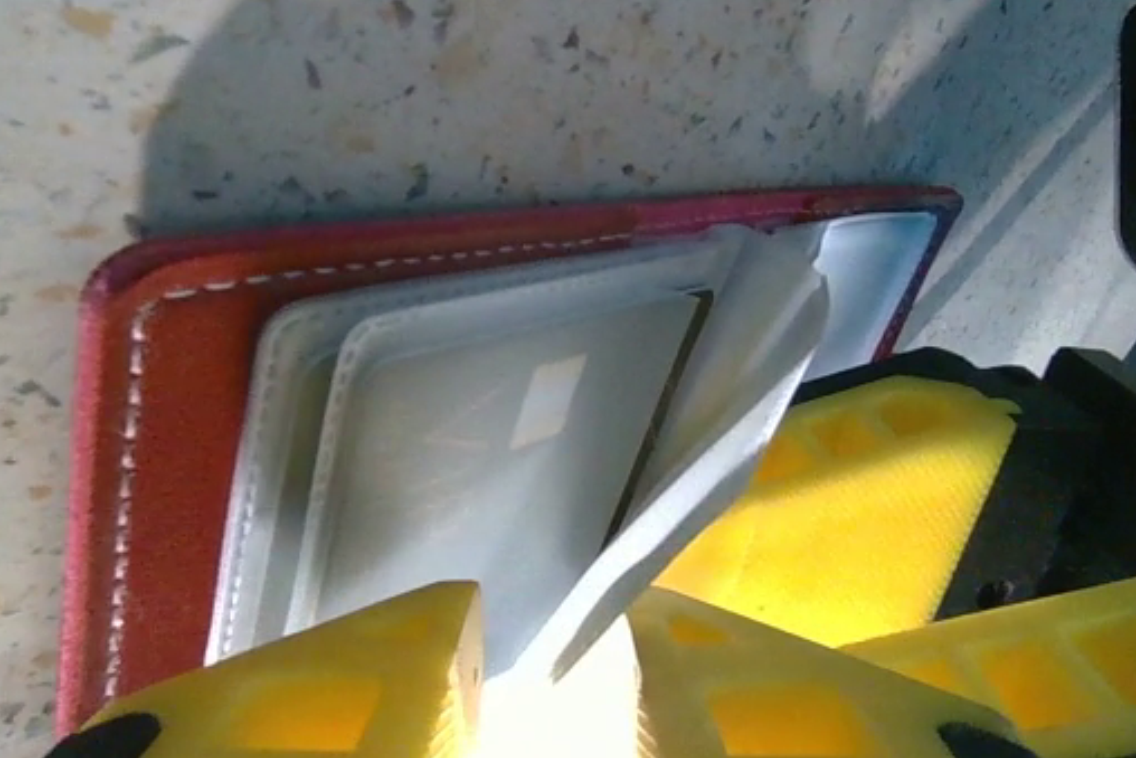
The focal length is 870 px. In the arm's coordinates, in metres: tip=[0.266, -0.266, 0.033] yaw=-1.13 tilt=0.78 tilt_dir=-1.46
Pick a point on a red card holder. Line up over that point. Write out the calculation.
Red card holder: pixel (173, 309)
Going straight down, the gripper lands at: (467, 549)
Error right in the picture ≈ -0.020 m
Error up in the picture ≈ 0.046 m
Picture right, in the arm's axes = (cos(yaw), sin(yaw)) = (cos(-1.13), sin(-1.13)) = (0.427, -0.904)
Picture up, in the arm's axes = (-sin(yaw), cos(yaw)) = (0.904, 0.427)
Move = error right · picture right + error up · picture up = -0.020 · (0.427, -0.904) + 0.046 · (0.904, 0.427) = (0.033, 0.038) m
Target = tip + move = (0.266, -0.266) + (0.033, 0.038) = (0.299, -0.228) m
Distance to move = √(0.033² + 0.038²) = 0.050 m
Lined up before the move (within 0.02 m)? 0.050 ≥ 0.02, so no
